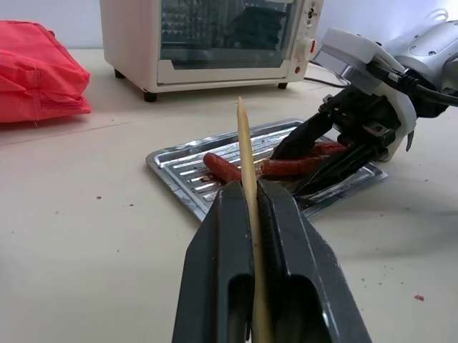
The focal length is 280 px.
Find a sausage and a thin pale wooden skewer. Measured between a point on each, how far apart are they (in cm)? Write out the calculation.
Sausage: pixel (218, 166), depth ≈ 25.7 cm
Thin pale wooden skewer: pixel (262, 331), depth ≈ 6.4 cm
Gap in the image plane ≈ 4.6 cm
Depth gap = 25.7 - 6.4 = 19.3 cm
Distance = sqrt(gap in the image plane^2 + depth gap^2) = sqrt(4.6^2 + 19.3^2) = 19.8 cm
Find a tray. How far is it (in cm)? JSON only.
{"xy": [179, 166], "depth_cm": 27.1}
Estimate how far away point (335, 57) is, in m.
0.21
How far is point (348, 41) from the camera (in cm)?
20.2
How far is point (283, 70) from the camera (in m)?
0.52
